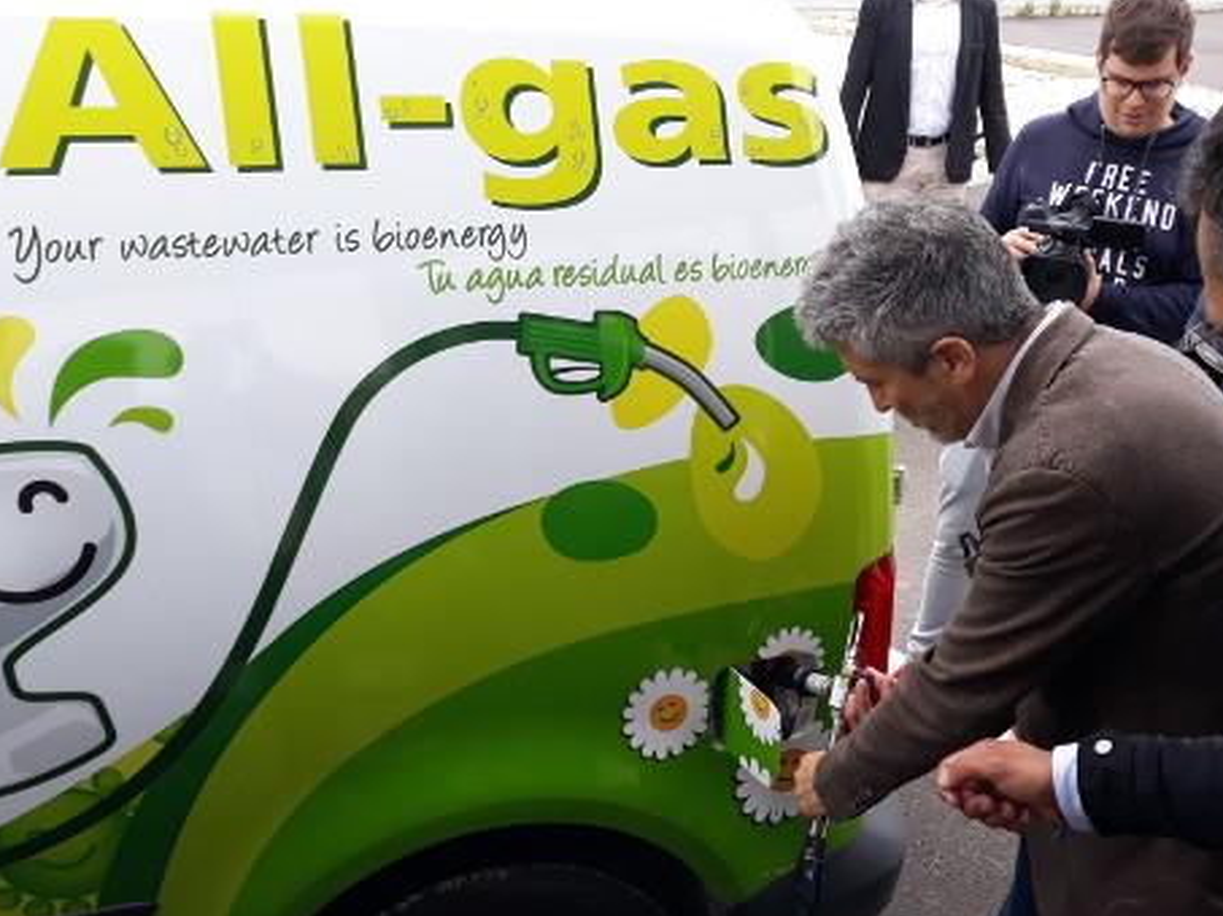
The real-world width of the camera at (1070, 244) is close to 0.16 m.
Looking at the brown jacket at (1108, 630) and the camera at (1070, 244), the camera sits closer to the brown jacket.
